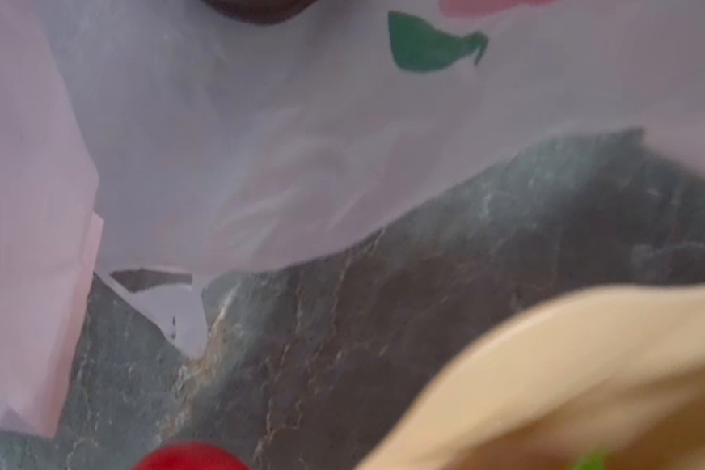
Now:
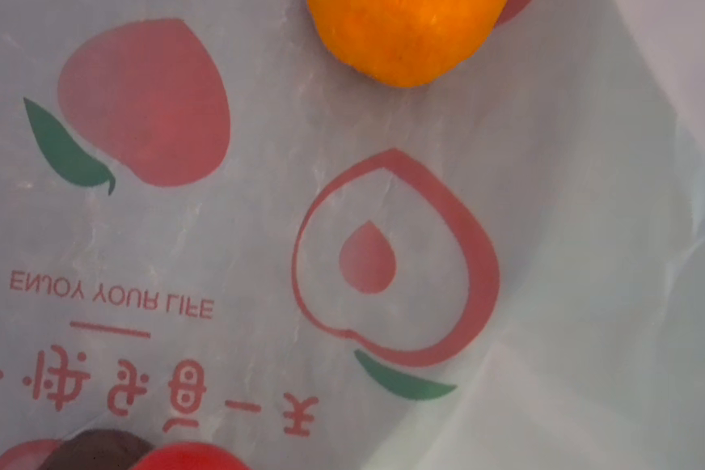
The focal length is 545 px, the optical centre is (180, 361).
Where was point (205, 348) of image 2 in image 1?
out of view
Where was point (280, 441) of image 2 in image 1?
out of view
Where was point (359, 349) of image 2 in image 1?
out of view
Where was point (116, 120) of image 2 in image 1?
out of view
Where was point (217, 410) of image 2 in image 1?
out of view
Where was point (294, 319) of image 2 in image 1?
out of view
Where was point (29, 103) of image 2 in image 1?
out of view
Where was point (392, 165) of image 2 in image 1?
out of view
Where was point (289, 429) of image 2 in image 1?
out of view
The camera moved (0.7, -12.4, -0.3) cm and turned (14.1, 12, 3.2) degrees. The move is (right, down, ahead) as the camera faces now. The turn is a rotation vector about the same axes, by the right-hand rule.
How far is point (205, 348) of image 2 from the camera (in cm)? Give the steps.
In image 1: out of view, so can't triangulate
Depth by eye ≈ 17.8 cm
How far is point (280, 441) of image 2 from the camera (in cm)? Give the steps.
In image 1: out of view, so can't triangulate
Depth by eye ≈ 17.7 cm
